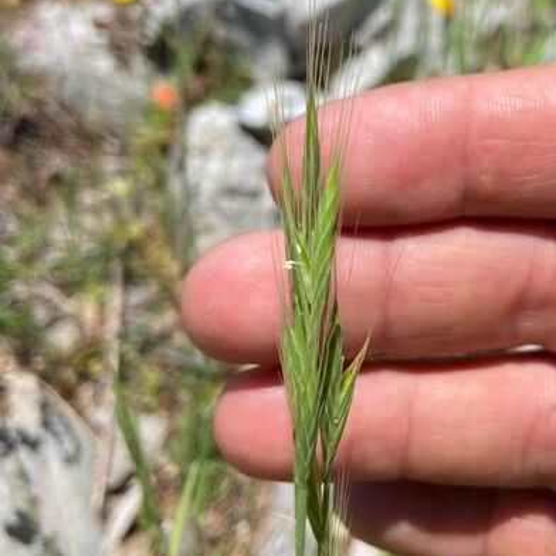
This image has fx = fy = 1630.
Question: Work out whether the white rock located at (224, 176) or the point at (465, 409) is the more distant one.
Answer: The white rock located at (224, 176)

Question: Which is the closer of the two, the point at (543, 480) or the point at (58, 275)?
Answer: The point at (543, 480)

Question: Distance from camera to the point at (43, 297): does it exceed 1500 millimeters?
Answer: No

